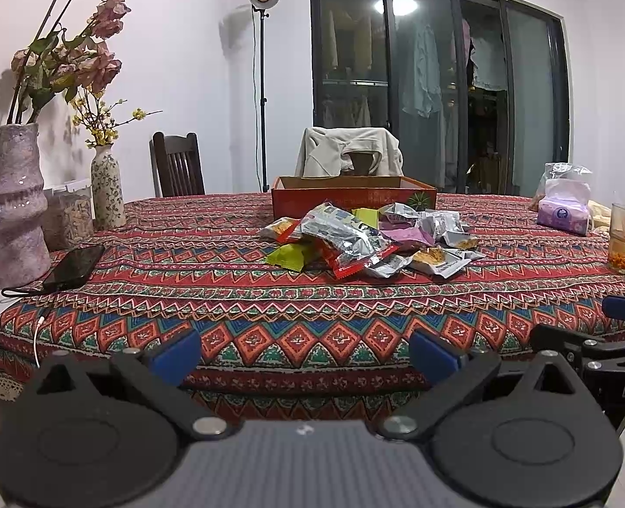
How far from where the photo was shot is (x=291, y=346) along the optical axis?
0.252 meters

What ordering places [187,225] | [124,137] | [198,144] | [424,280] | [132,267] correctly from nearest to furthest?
[424,280]
[132,267]
[187,225]
[124,137]
[198,144]

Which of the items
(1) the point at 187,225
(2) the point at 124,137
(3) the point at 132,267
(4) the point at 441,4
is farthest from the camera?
(4) the point at 441,4

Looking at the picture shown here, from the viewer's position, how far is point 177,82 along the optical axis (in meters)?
1.152

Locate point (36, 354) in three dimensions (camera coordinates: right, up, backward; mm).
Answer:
(-275, -102, -226)

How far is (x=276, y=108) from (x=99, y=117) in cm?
162.8

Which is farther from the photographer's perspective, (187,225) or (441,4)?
(441,4)

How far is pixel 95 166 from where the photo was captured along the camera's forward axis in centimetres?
56.0

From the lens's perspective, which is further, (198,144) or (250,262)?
(198,144)

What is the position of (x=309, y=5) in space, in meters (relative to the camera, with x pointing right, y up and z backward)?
(-0.012, 1.733, -1.791)

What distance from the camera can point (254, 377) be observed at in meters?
0.240

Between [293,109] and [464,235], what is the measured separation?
6.181 feet

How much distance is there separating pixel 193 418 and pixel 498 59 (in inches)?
140.86

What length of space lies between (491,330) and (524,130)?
2659mm

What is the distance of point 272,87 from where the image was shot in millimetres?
1960

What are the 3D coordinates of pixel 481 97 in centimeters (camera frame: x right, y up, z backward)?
(175.8, 161.2, -276.7)

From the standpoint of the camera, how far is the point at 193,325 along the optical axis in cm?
27.5

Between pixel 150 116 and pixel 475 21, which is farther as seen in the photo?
pixel 475 21

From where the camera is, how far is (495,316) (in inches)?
10.79

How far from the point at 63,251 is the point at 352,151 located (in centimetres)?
133.0

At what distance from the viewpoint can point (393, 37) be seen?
1924 millimetres

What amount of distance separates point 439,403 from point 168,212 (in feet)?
2.573

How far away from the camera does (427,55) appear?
2.043 m
